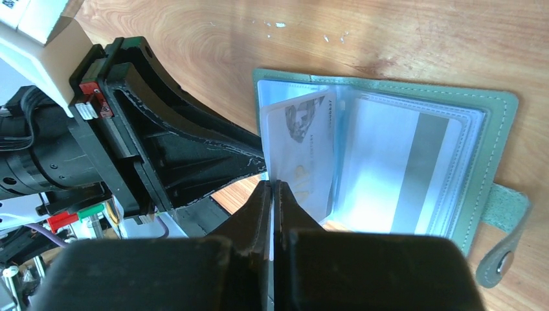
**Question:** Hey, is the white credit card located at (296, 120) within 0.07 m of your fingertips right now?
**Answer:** Yes.

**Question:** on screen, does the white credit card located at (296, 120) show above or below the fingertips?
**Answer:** Above.

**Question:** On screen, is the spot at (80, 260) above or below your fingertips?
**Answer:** Below.

